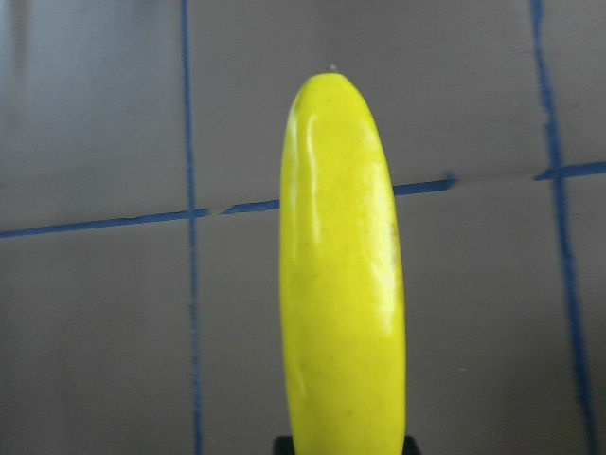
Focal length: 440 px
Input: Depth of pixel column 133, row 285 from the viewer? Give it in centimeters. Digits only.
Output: 57.2
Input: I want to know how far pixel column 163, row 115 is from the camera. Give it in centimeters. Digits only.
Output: 57.4
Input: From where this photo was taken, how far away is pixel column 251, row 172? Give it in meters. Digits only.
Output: 0.513
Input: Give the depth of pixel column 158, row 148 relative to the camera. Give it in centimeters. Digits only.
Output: 57.2
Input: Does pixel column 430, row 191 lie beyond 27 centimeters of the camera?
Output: Yes.
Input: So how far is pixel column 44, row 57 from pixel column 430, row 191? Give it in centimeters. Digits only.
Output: 63.0
